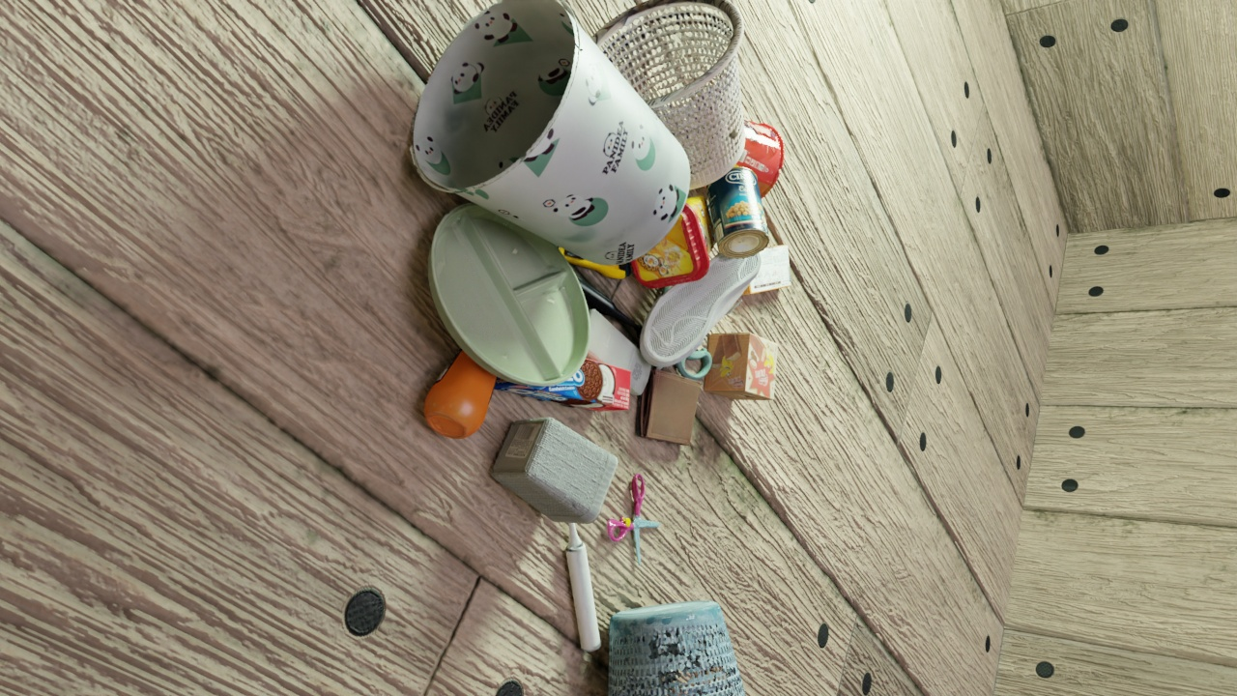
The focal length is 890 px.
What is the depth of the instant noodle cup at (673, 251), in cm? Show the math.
Edge pixels: (703, 197), (633, 276)
True span across the line of sight ≈ 15.0 cm
Span in the image = √((703 - 633)² + (276 - 197)²) = 106 px
Distance = focal length × true span / span in the image = 890 × 15.0 / 106 = 125.9 cm
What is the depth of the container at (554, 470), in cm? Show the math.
Edge pixels: (503, 438), (604, 500)
True span across the line of sight ≈ 14.1 cm
Span in the image = √((604 - 503)² + (500 - 438)²) = 119 px
Distance = focal length × true span / span in the image = 890 × 14.1 / 119 = 105.5 cm
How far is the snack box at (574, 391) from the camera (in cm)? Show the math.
Edge pixels: (496, 383), (629, 402)
True span across the line of sight ≈ 16.8 cm
Span in the image = √((629 - 496)² + (402 - 383)²) = 134 px
Distance = focal length × true span / span in the image = 890 × 16.8 / 134 = 111.6 cm
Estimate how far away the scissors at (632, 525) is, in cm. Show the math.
Edge pixels: (643, 476), (608, 537)
True span across the line of sight ≈ 9.8 cm
Span in the image = √((643 - 608)² + (537 - 476)²) = 70 px
Distance = focal length × true span / span in the image = 890 × 9.8 / 70 = 124.6 cm
